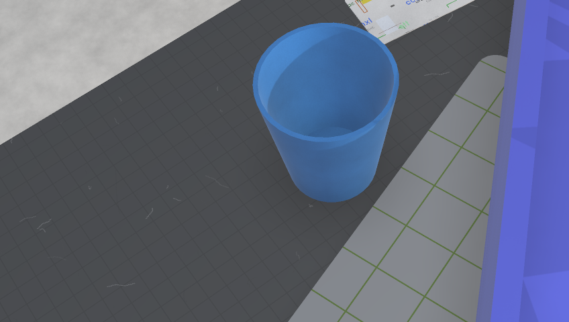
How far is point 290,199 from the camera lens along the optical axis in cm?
57.6

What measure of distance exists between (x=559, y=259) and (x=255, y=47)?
0.267 metres

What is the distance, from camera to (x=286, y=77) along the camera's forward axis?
544 millimetres

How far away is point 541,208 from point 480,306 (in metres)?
0.097

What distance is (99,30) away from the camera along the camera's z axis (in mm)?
1550

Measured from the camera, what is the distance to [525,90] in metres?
0.461

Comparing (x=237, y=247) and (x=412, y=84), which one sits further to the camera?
(x=412, y=84)

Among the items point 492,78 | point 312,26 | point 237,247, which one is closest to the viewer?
point 312,26

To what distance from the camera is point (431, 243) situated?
1.801 feet

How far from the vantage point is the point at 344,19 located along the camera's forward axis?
0.651 metres

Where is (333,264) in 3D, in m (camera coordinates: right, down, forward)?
(0.032, 0.066, 0.548)

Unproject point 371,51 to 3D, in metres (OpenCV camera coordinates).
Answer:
(0.053, -0.067, 0.523)

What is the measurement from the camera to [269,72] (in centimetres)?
52.5

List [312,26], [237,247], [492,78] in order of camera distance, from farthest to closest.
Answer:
1. [492,78]
2. [237,247]
3. [312,26]

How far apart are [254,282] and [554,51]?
0.272 metres

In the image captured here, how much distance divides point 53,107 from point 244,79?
91.9 cm

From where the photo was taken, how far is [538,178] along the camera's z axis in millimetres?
564

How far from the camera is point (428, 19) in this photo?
0.642 m

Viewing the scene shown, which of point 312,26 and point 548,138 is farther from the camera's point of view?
point 548,138

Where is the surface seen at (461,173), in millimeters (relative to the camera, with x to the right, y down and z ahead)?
(118, 8, 573)

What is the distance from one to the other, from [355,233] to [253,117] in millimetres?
118

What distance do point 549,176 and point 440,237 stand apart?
0.279 feet
